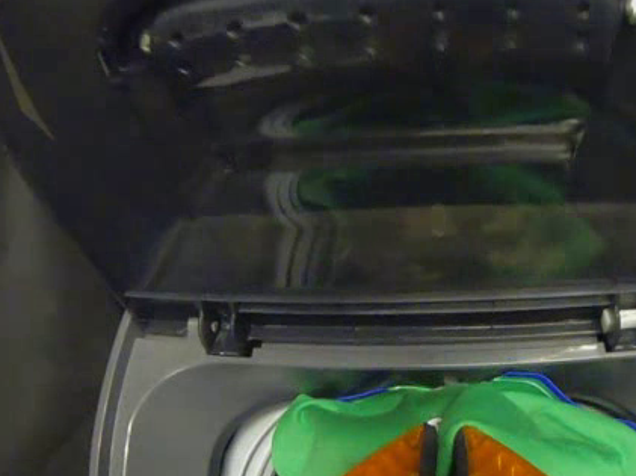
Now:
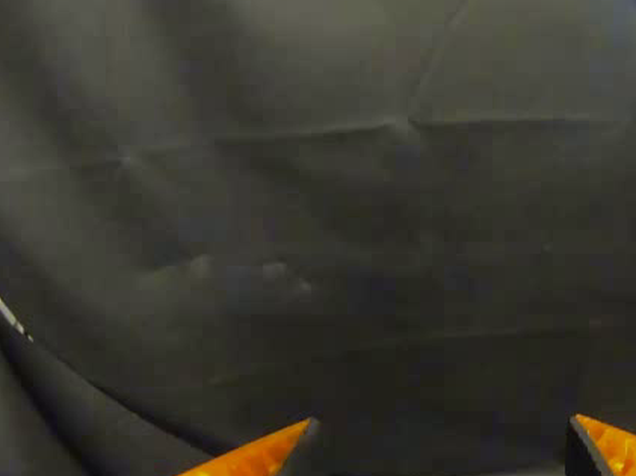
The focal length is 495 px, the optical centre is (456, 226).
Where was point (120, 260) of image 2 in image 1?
hidden
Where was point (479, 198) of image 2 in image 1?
out of view
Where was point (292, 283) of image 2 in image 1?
hidden
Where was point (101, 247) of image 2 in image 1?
hidden
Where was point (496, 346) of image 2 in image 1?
hidden
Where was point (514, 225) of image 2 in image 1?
out of view
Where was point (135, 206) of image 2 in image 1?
out of view
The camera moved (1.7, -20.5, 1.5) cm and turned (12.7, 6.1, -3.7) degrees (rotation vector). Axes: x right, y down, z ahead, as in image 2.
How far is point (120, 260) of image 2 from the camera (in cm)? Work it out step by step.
Match in image 1: hidden, so can't triangulate
Depth by eye: about 51.4 cm
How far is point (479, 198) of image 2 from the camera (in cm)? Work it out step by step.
Match in image 1: out of view, so can't triangulate
Depth by eye: about 65.5 cm
